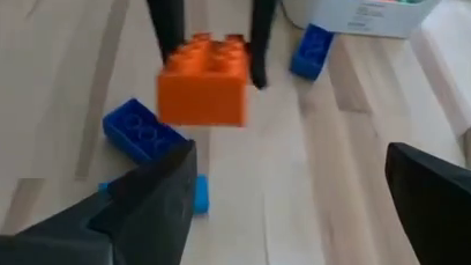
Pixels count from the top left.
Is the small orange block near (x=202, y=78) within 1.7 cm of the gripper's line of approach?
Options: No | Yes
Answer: No
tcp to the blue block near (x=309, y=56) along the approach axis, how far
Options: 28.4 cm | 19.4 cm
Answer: 28.4 cm
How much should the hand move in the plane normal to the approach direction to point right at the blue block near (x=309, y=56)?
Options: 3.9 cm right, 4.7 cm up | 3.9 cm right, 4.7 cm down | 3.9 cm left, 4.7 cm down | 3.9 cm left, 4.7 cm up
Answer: 3.9 cm right, 4.7 cm down
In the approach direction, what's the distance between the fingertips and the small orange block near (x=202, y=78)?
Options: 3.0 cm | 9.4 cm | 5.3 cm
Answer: 3.0 cm
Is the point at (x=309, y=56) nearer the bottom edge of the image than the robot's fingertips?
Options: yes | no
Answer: no
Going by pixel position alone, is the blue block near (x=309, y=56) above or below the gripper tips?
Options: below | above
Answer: above
